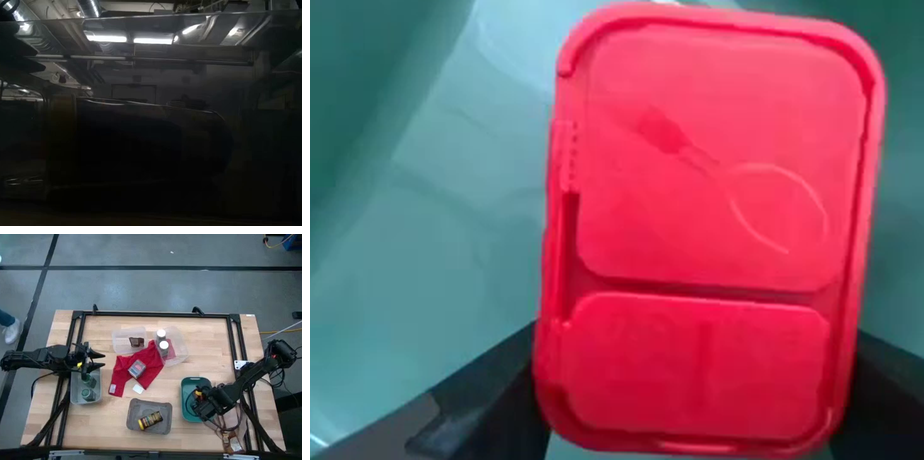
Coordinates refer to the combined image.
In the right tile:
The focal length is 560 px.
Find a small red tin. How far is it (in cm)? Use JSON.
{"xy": [708, 234], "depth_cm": 7.9}
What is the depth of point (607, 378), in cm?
8.1
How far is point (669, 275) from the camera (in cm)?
8.0
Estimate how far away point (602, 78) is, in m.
0.077
